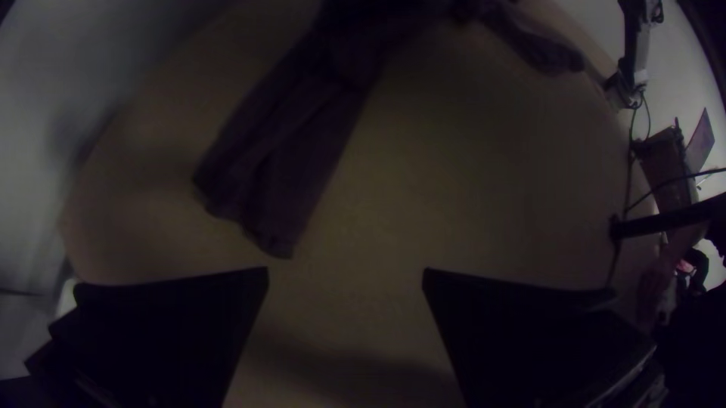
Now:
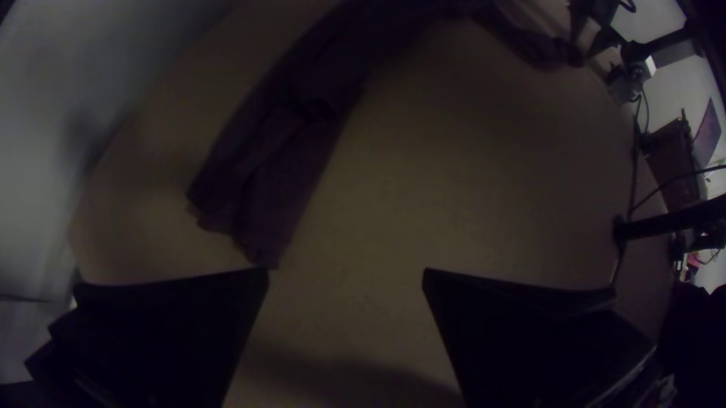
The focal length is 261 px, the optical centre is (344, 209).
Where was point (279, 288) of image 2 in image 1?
[290, 277]
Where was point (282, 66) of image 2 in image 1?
[295, 55]
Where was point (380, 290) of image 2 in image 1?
[393, 279]
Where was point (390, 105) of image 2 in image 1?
[403, 98]
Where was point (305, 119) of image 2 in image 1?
[320, 107]
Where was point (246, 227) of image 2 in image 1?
[258, 213]
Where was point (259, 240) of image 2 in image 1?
[272, 227]
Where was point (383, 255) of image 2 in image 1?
[396, 244]
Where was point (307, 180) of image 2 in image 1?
[322, 168]
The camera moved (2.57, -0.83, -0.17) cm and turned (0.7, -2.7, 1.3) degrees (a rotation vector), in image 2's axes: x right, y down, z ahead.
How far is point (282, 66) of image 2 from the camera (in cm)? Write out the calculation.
In image 1: (295, 55)
Lens distortion: too large to triangulate
Depth by eye ~ 29.3 cm
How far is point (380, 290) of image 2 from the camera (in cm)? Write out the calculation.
In image 1: (393, 279)
Lens distortion: small
With the camera's turn undone = (393, 279) rotated by (-0.7, 2.7, -1.3) degrees = (408, 282)
Parallax in x = 408 - 380 = 28 px
Pixels from centre = 408 - 344 = 64 px
Depth = (focal length * move right - pixels from centre * move ahead) / parallax = (261 * 2.57 - 64 * (-0.17)) / 28 = (670.77 - (-10.88)) / 28 = 681.65 / 28 = 24.3 cm
